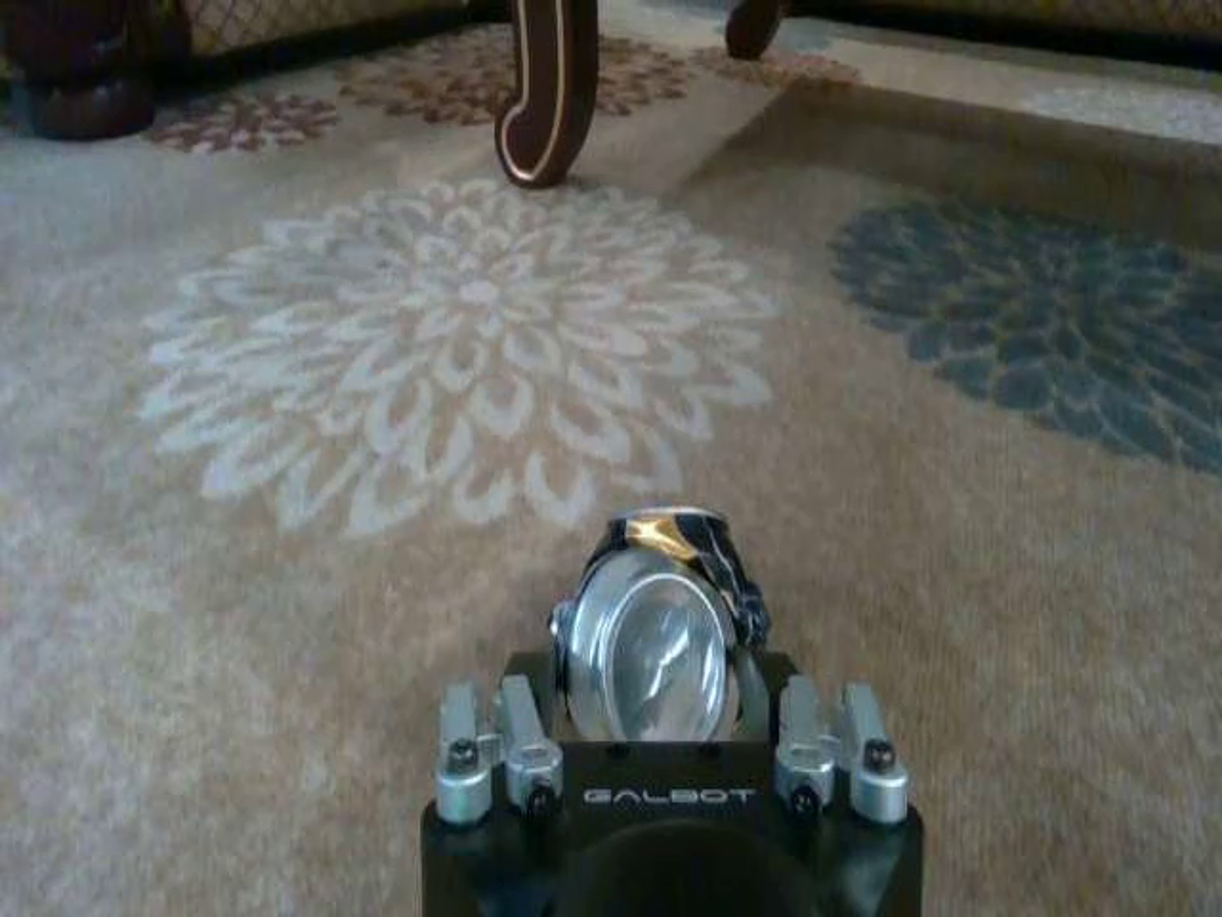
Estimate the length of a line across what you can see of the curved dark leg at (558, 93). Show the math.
Real span ~ 7.5 cm
Opposite edges: (518, 88), (594, 98)
Span in pixels = sqrt((594 - 518)**2 + (98 - 88)**2) = 77 px
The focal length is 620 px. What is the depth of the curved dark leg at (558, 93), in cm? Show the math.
Depth = focal length * real span / span in pixels = 620 * 7.5 / 77 = 60.4 cm
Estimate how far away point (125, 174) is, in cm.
63.5
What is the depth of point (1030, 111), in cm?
93.7
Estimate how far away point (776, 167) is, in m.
0.71
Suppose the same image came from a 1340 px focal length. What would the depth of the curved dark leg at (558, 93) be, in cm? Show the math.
Depth = focal length * real span / span in pixels = 1340 * 7.5 / 77 = 130.5 cm
